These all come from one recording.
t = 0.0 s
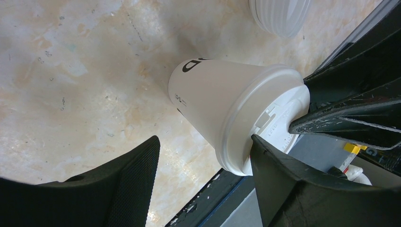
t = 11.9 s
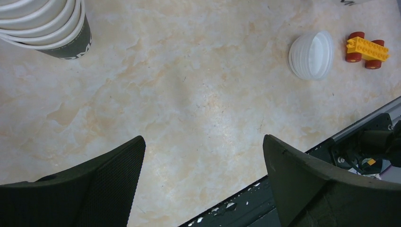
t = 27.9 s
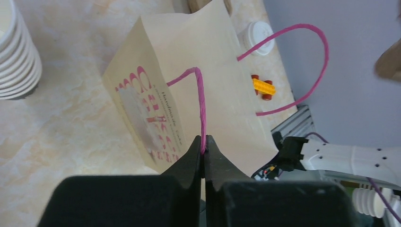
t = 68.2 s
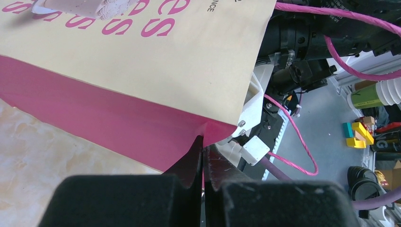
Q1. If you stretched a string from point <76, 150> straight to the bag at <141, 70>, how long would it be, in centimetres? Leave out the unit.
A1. 22.0

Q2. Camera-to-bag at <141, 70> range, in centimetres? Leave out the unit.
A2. 11.4

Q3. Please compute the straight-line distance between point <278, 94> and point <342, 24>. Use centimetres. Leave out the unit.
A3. 39.2

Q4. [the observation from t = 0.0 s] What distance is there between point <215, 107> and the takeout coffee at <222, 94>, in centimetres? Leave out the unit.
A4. 1.0

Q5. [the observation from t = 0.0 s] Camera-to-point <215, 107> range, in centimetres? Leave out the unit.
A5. 14.2

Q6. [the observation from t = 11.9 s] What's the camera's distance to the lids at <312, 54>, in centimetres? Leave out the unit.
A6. 39.2

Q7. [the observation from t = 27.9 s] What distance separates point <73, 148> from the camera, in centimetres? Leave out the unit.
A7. 37.4

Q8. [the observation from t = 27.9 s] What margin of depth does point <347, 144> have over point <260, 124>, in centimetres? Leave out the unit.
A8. 49.1

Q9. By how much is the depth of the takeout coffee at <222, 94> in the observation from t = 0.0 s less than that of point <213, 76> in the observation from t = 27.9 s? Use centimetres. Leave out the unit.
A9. 9.7

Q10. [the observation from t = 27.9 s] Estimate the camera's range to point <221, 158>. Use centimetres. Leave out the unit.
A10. 9.9

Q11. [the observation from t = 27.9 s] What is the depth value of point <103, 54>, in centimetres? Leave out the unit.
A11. 41.5

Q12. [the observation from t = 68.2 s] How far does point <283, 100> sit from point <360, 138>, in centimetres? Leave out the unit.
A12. 40.1

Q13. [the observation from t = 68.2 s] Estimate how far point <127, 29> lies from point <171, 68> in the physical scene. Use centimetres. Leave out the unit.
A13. 4.8

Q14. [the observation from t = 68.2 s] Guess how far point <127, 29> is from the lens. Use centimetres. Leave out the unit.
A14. 13.1

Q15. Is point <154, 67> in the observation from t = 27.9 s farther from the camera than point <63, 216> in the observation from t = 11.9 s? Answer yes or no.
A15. Yes.

